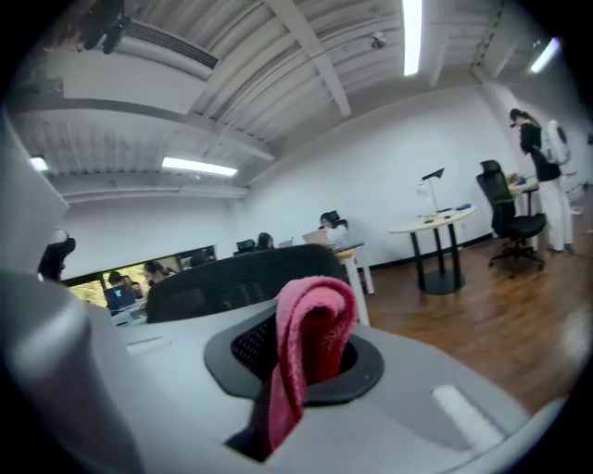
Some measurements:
Quick sanity check: the surface at <335, 152> more than 4 feet out from the camera? Yes or no?
Answer: Yes.
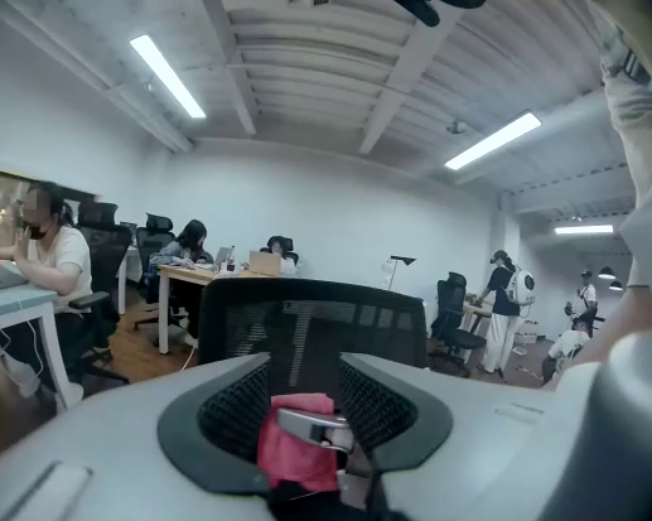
Quick sanity check: the surface at <222, 319> more than 0.6 feet out from the camera? Yes or no?
Answer: Yes.
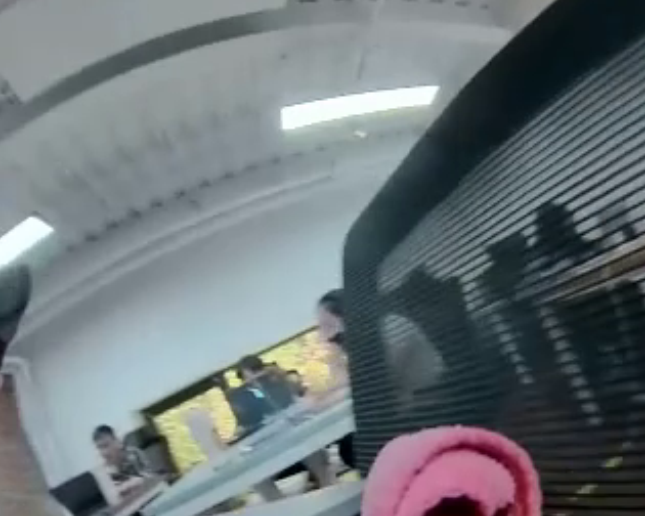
Quick sanity check: the surface at <304, 209> more than 5 feet out from the camera? Yes or no?
Answer: Yes.
